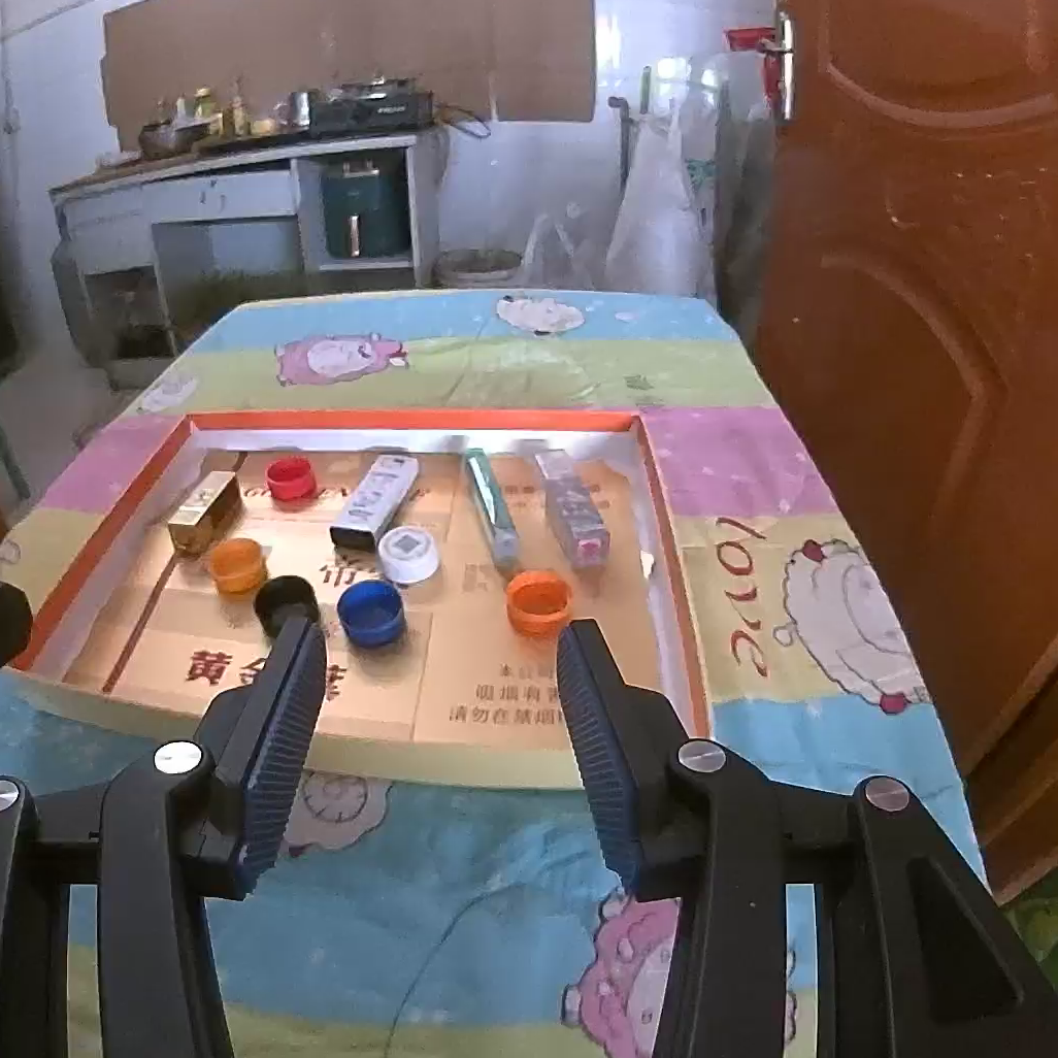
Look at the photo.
If the photo were rotated a quarter turn clockwise, would the blue cap at pixel (368, 612) end up nearer the bottom or top?
top
If the blue cap at pixel (368, 612) tows the orange plastic bottle cap at pixel (540, 598) behind it, which way is the pair heading in the image, right or left?
left
